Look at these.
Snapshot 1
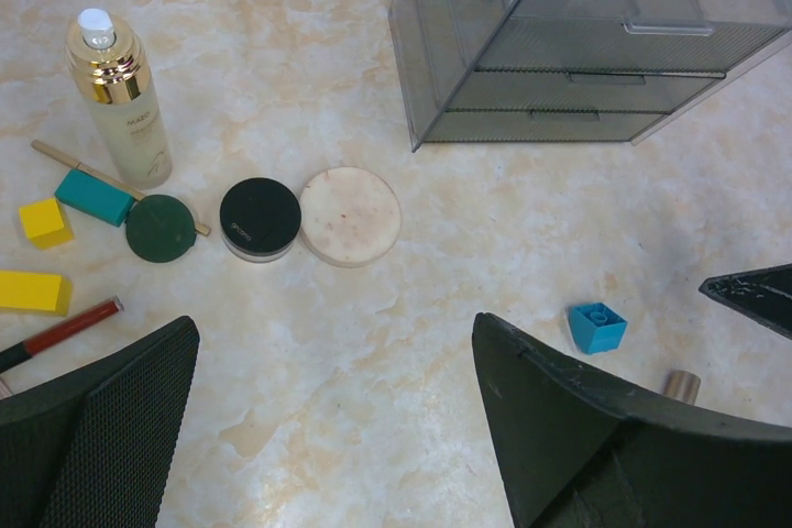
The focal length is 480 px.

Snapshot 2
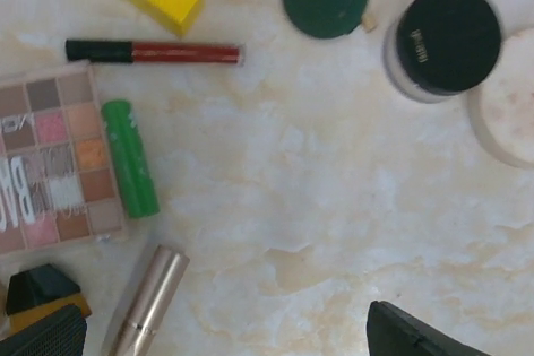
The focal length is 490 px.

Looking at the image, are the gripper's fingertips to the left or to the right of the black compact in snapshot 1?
right

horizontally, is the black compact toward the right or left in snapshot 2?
right

